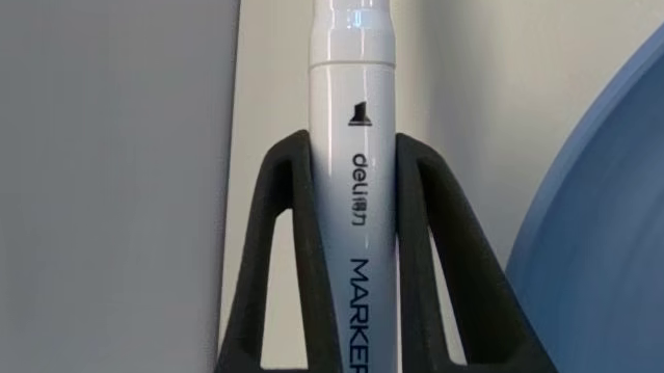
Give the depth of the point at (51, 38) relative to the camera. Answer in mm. 204 mm from the camera.
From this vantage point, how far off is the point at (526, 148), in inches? The point at (526, 148) sits about 6.0 in away.
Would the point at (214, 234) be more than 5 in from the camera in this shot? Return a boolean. true
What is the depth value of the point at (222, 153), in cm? Estimated at 23.4 cm.
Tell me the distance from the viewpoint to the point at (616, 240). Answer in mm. Estimated at 128 mm.
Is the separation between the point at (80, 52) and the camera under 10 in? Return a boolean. true
